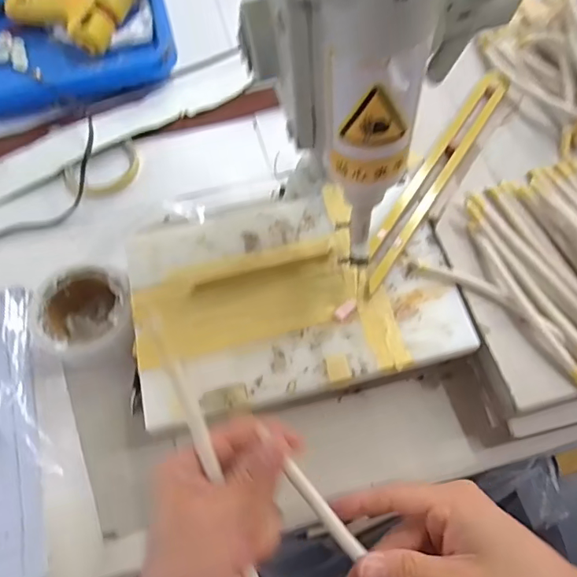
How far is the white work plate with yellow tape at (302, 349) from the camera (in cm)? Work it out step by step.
Edge pixels: (140, 380), (465, 304)
Real size: about 31.5 cm
Apparent size = sqrt((465 - 140)^2 + (380 - 304)^2) = 334 px
Focal length: about 480 px
Distance from the camera = focal length * real size / apparent size = 480 * 31.5 / 334 = 45.3 cm
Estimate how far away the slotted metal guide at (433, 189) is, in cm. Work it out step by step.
Edge pixels: (507, 82), (363, 287)
Real size: about 26.1 cm
Apparent size = sqrt((507 - 363)^2 + (287 - 82)^2) = 251 px
Distance from the camera = focal length * real size / apparent size = 480 * 26.1 / 251 = 49.9 cm
